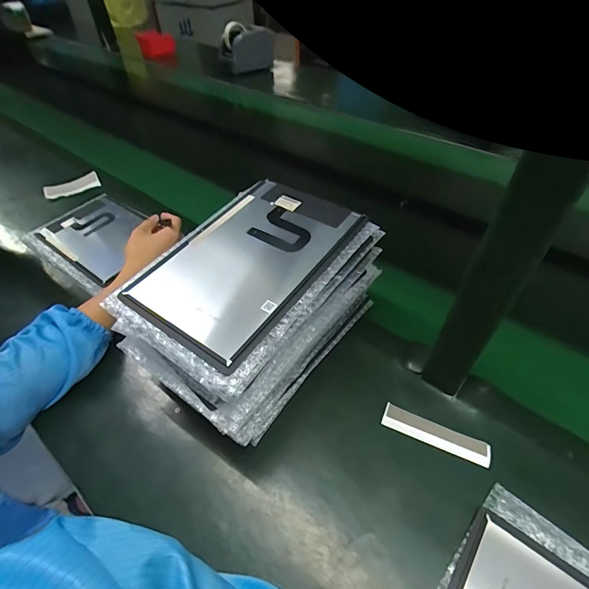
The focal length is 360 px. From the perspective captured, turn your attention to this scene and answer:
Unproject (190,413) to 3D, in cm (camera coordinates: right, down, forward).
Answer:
(-12.6, 14.3, 43.7)

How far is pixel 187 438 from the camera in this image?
412mm

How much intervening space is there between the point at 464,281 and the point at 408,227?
1.311 feet

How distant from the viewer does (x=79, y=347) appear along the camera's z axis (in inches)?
17.00

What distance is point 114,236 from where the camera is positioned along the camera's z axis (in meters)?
0.69

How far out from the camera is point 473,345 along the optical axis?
0.36 meters

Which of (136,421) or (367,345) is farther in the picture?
(367,345)

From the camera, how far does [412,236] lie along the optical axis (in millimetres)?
708

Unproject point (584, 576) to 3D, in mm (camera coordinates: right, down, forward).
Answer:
(257, 251, 322)

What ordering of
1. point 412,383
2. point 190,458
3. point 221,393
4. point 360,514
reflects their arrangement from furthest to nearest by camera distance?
point 412,383 → point 190,458 → point 360,514 → point 221,393

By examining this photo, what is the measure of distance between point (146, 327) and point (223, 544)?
21.9 centimetres

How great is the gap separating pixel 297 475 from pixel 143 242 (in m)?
0.38

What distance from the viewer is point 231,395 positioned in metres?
0.30

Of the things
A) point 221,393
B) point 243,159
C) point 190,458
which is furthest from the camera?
point 243,159

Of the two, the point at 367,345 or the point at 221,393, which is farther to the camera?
the point at 367,345

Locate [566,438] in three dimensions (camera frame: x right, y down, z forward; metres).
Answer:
(0.295, 0.156, 0.392)

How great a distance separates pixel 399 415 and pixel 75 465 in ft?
1.18

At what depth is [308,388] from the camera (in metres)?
0.45

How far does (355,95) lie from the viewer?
4.523 ft

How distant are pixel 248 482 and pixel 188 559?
140 millimetres

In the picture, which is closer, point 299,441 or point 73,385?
point 299,441

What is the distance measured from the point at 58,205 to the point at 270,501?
24.87 inches

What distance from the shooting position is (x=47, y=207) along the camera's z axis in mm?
671
